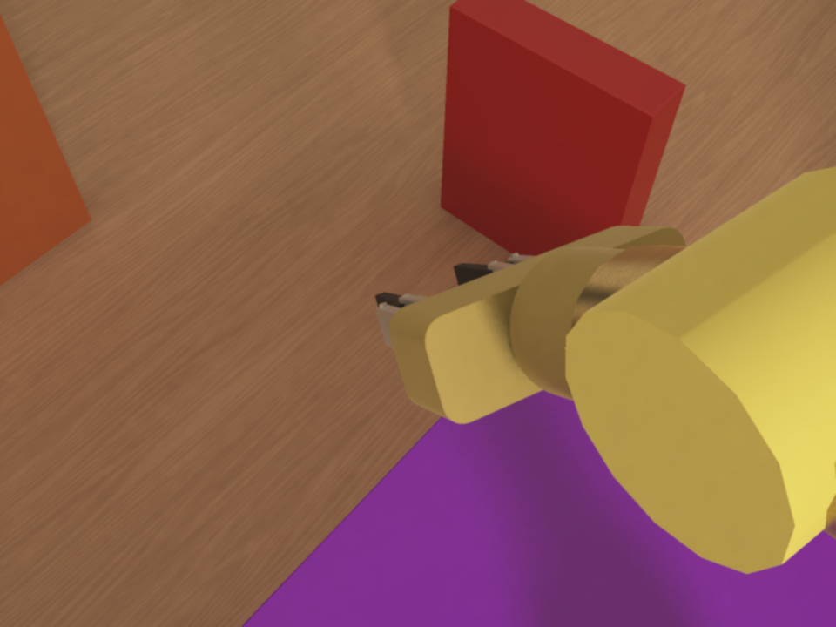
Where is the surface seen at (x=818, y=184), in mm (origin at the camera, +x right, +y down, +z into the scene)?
(134, -43, 305)

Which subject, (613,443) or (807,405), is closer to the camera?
(807,405)

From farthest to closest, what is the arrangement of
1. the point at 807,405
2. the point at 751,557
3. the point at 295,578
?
the point at 295,578
the point at 751,557
the point at 807,405

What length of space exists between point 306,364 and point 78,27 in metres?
1.17

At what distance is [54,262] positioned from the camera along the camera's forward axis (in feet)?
6.11

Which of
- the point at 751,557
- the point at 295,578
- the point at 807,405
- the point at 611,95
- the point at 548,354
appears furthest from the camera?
the point at 611,95

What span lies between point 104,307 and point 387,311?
1.44m

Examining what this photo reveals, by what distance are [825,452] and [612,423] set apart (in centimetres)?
7.7

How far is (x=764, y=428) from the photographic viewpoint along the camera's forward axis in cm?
24.7

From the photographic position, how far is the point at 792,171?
6.651 ft

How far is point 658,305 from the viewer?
27.2 cm

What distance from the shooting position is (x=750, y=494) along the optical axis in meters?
0.27

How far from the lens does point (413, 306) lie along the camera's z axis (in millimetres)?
425

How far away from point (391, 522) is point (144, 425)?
909 millimetres

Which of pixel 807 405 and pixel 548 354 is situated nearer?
pixel 807 405

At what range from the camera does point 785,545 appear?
263 millimetres

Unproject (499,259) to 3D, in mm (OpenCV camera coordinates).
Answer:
(169, -113, 1881)

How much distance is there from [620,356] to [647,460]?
0.141 feet

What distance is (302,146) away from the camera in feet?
6.74

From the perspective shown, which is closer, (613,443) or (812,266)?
(812,266)

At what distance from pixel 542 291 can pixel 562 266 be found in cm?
1.4

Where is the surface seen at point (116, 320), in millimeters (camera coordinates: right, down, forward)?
(-594, 13, 1786)

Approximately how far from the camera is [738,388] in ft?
0.81
